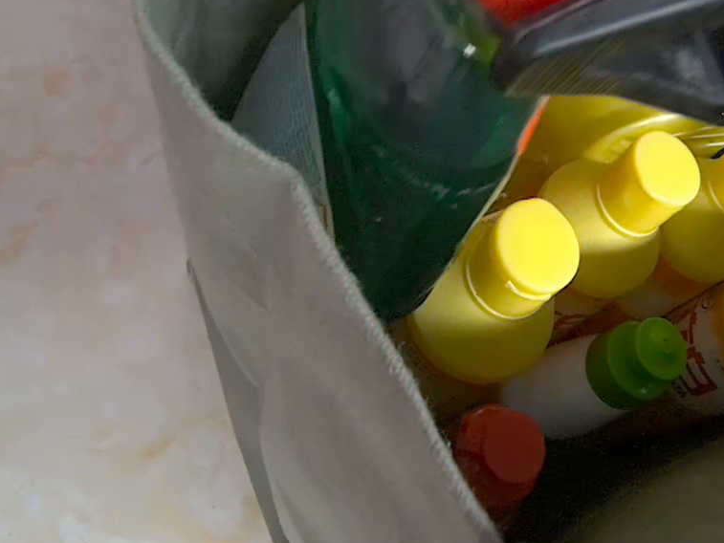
Which has the larger distance to the camera, the green bottle @ (414, 112) or the point at (625, 284)?
=> The point at (625, 284).
Guess how far the white bottle @ (551, 391) is from the lens.
=> 254 mm.
Calculate the distance from the point at (150, 292) to the point at (512, 340).
=> 247 mm.
i need the depth for the point at (512, 340)
=> 215 mm.
Say the depth of the point at (521, 321).
=> 211 mm.
Tell me the distance from the camera to the point at (150, 292).
=> 398 mm.
